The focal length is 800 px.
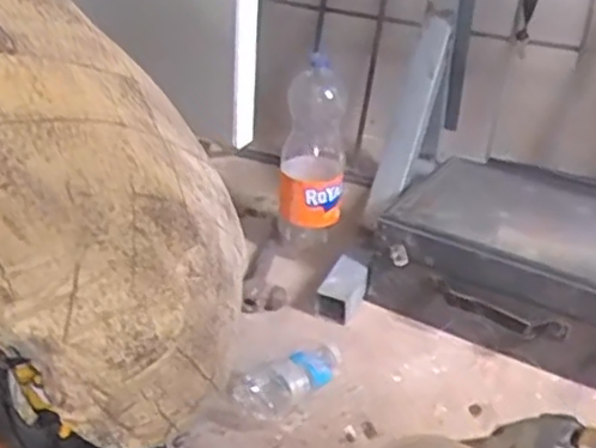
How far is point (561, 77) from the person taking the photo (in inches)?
66.12

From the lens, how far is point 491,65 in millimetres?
1507

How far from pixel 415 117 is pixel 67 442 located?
33.38 inches

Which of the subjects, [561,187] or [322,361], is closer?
[322,361]

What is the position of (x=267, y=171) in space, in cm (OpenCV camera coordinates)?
(-6.7, -11.6, 177.4)

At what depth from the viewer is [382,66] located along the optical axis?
1.674 meters

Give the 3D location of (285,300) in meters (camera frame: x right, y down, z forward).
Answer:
(-0.019, 0.117, 1.225)

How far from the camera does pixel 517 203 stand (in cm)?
126.0

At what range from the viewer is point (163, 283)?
0.697m

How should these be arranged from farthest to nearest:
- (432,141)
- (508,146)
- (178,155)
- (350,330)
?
1. (508,146)
2. (432,141)
3. (350,330)
4. (178,155)

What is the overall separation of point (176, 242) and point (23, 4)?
25.4 centimetres

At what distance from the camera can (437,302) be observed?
1169 mm

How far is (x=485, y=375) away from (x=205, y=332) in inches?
20.64

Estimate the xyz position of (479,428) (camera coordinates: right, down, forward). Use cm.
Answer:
(23.7, 26.7, 103.6)

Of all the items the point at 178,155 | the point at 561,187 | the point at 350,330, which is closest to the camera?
the point at 178,155

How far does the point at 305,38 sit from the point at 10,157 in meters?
1.270

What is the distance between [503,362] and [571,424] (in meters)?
0.735

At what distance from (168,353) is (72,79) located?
0.820 ft

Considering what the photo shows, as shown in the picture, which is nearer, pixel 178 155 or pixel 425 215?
pixel 178 155

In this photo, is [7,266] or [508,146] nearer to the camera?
[7,266]

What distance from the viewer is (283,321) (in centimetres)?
120.4

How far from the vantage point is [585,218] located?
4.079ft

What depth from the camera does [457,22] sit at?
1.396m
